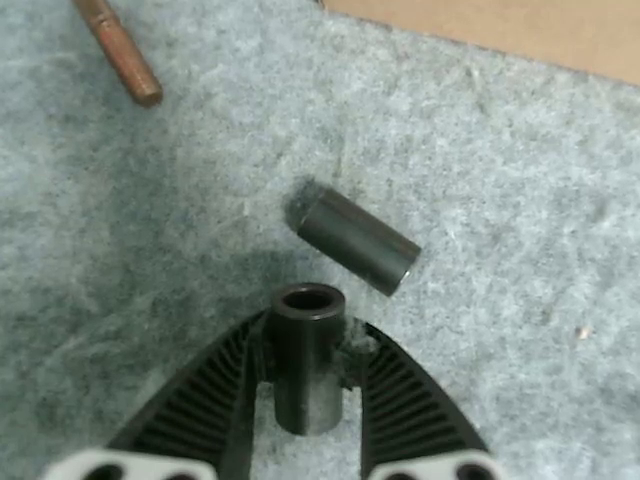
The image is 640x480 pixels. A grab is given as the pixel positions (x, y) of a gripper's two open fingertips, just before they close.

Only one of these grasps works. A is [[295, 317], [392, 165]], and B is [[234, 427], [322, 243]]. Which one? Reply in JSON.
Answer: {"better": "A", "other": "finger_hits_object"}

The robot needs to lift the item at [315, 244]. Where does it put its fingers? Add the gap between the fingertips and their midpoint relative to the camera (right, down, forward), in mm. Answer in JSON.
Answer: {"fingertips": [[318, 300], [392, 192]], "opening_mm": 41, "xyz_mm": [8, 1, 135]}

